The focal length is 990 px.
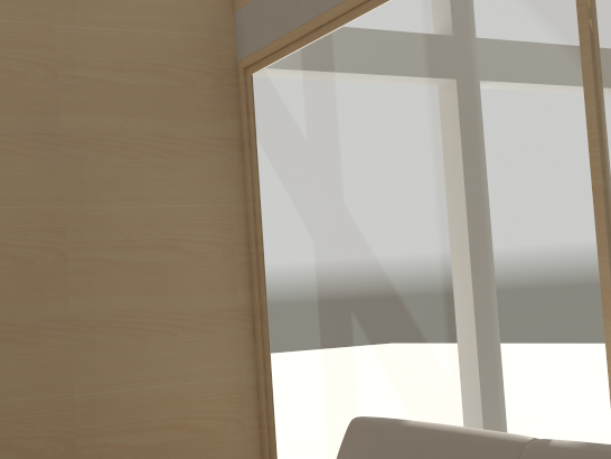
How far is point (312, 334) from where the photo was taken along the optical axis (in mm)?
5241

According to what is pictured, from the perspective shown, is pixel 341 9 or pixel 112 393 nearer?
pixel 341 9

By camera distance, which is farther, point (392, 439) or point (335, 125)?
point (335, 125)

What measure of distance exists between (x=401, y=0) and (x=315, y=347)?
1.83 m

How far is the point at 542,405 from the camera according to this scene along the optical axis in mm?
3793

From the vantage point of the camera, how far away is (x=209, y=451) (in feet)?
18.2

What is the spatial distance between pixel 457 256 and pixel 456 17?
0.99 metres

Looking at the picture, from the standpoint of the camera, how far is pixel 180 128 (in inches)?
222

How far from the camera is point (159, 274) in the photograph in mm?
5493

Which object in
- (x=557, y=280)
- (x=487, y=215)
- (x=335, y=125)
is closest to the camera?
(x=557, y=280)

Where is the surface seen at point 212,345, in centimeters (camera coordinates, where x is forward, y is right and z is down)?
(561, -53, 66)

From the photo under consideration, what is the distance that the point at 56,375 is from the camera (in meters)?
5.14

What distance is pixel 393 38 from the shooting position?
4.57 metres

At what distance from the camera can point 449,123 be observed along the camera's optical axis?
13.9 ft

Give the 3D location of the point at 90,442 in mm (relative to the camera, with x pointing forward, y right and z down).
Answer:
(5193, -1146, 1136)

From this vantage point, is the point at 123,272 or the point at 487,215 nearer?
the point at 487,215

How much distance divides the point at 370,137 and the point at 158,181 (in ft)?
4.59

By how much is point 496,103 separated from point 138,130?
7.46ft

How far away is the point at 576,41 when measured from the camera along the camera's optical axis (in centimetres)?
362

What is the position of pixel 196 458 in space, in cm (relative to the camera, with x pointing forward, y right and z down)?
(549, -61, 128)

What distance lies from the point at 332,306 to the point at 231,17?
193 centimetres

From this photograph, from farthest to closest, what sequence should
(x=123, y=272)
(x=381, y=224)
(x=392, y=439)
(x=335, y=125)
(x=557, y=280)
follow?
(x=123, y=272) > (x=335, y=125) > (x=381, y=224) > (x=557, y=280) > (x=392, y=439)

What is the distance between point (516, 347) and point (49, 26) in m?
3.04
